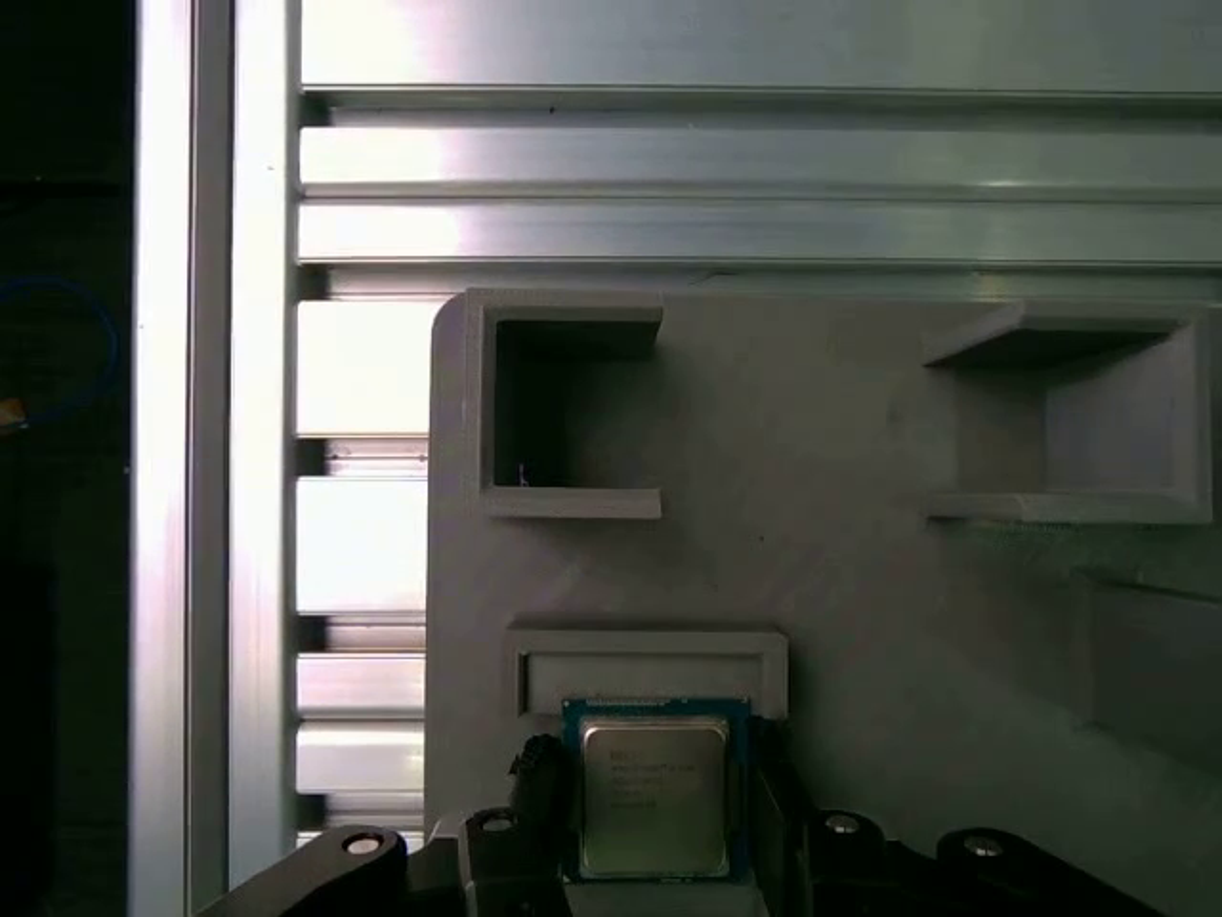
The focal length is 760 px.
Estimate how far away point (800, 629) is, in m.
0.166
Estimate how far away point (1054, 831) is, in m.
0.165
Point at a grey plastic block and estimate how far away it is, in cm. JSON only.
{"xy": [1079, 400], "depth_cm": 15.3}
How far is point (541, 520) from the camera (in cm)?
16.5
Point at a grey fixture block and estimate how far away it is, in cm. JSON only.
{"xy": [541, 342], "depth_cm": 14.7}
